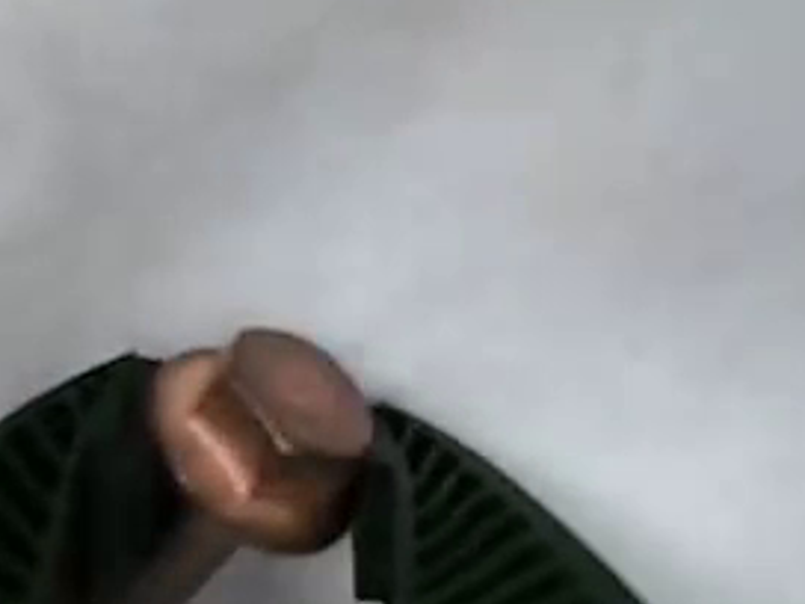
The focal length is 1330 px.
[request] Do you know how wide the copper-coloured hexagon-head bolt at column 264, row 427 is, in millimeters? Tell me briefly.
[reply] Measured across, the copper-coloured hexagon-head bolt at column 264, row 427 comes to 17 millimeters.
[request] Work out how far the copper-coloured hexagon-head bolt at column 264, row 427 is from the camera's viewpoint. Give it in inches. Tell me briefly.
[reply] From the lens, the copper-coloured hexagon-head bolt at column 264, row 427 is about 4.3 inches away.
